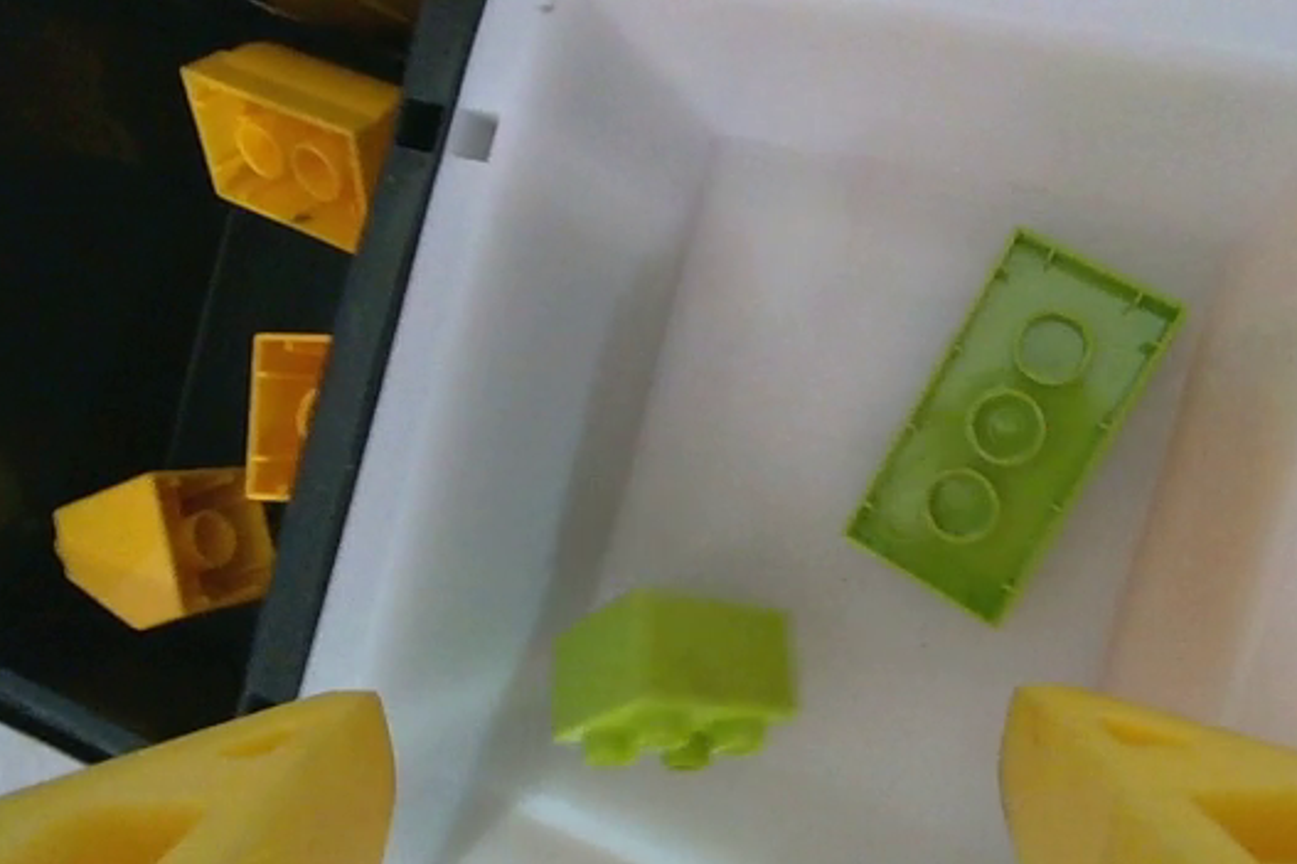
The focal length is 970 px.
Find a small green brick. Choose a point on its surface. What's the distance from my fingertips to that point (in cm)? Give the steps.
Where the fingertips would meet: at (693, 739), depth ≈ 9.3 cm
Small green brick: at (670, 673), depth ≈ 16.7 cm
Forward = object depth - fingertip depth = 16.7 - 9.3 = 7.4 cm
Right of the fingertips ≈ -0.3 cm
Down from the fingertips ≈ 1.7 cm
Distance = √(forward² + right² + down²) = √(7.4² + (-0.3)² + 1.7²) = 7.6 cm
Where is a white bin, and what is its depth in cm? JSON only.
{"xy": [567, 102], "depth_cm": 14.3}
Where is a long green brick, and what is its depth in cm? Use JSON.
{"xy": [1015, 422], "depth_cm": 17.1}
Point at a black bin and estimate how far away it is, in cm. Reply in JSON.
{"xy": [358, 446], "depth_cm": 13.8}
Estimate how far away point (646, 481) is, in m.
0.204
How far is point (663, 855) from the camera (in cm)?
19.4
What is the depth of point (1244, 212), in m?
0.140
